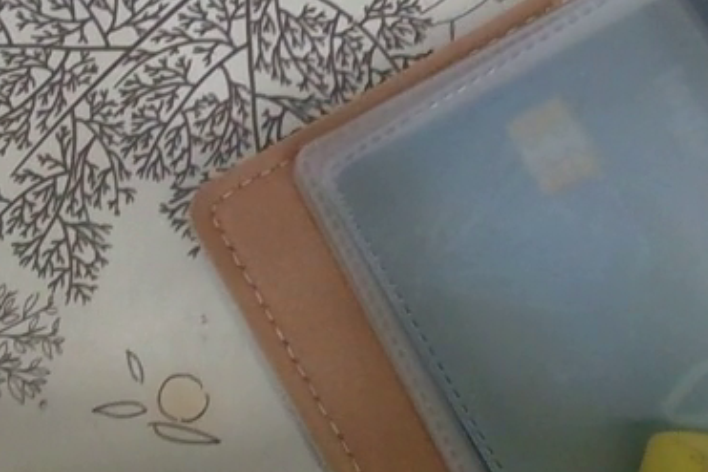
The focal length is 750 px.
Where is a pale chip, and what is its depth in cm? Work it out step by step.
Location: (552, 140)
Edge pixels: (534, 107), (572, 184)
Apparent size = √((572 - 534)² + (184 - 107)²) = 86 px
Physical size ≈ 1.2 cm
Distance from the camera = focal length · physical size / apparent size = 750 · 1.2 / 86 = 10.5 cm
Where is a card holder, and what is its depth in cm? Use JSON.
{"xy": [321, 362], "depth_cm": 10.6}
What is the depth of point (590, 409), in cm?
10.1
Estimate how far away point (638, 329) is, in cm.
10.0
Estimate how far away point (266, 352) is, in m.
0.109
